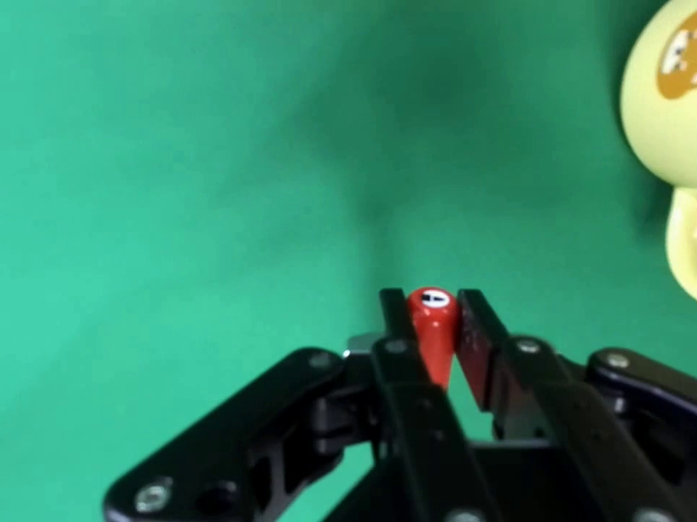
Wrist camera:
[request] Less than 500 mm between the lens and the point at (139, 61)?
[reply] yep
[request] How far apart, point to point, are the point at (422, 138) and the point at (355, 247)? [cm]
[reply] 5.5
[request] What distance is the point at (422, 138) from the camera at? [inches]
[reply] 8.7
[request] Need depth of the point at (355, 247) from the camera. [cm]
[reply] 23.6
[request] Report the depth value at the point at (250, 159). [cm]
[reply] 22.2
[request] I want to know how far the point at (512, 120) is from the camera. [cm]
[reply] 22.0
